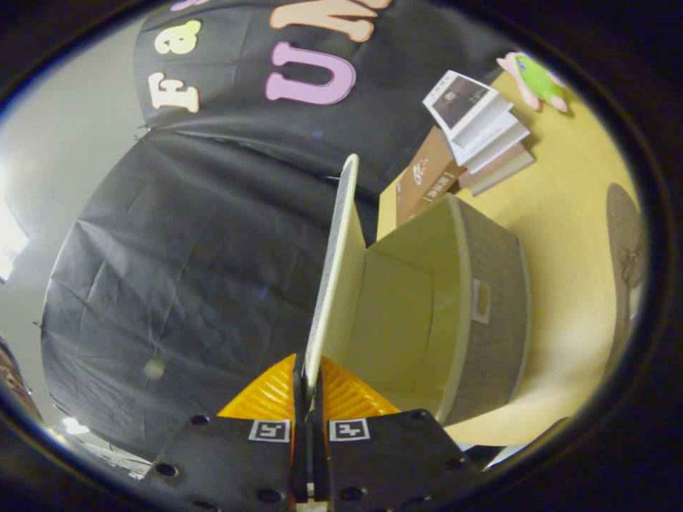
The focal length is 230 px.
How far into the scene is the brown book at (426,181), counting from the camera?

499 mm

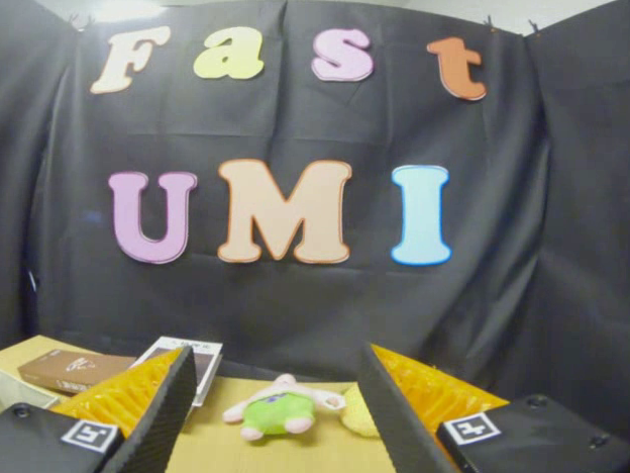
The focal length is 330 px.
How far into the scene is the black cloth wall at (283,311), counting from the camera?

924 mm

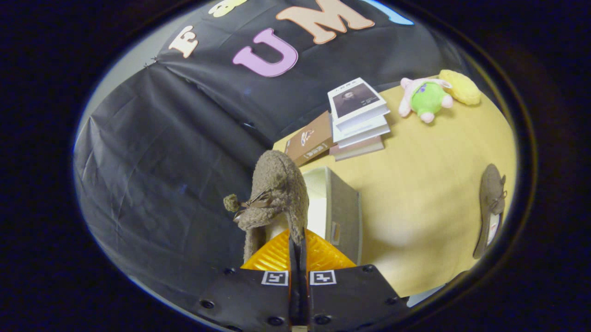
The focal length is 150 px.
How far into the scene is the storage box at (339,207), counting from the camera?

246 mm

